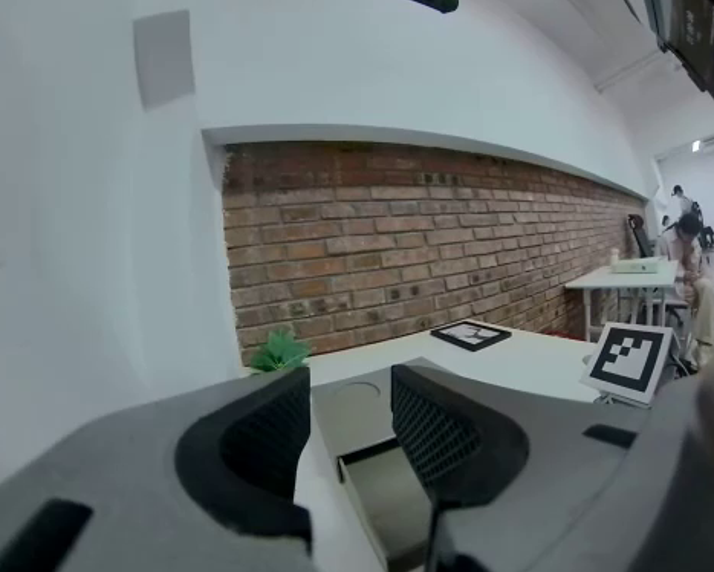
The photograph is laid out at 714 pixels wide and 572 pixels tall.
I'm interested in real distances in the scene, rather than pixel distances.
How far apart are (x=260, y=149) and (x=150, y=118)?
33.9cm

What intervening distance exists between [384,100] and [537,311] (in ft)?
3.868

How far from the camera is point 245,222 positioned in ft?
2.041

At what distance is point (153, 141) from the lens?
35.1 cm

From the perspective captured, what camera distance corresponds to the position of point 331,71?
51.4cm

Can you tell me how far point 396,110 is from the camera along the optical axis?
589 millimetres

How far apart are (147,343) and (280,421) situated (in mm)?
495

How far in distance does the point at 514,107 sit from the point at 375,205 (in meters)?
0.872

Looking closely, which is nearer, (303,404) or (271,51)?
(303,404)

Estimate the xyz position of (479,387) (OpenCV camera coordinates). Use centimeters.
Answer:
(4.3, 3.7, 7.4)

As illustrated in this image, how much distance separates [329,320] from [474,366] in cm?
42.1

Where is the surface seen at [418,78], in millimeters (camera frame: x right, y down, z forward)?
(224, -717, 604)

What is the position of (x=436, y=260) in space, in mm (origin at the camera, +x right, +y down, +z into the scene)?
(293, -89, 819)

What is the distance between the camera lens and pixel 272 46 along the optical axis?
1.478 feet

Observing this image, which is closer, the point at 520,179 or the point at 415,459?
the point at 415,459

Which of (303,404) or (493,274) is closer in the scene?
(303,404)

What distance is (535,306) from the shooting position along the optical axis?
1.009 m

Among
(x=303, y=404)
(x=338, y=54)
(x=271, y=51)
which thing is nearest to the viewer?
(x=303, y=404)

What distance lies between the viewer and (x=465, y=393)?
0.071 metres

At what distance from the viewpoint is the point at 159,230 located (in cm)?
37.2

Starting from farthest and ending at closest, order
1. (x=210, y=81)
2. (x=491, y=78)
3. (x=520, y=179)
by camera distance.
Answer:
(x=520, y=179), (x=491, y=78), (x=210, y=81)

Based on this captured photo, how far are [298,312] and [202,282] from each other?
294 millimetres

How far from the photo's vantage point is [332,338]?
712 millimetres
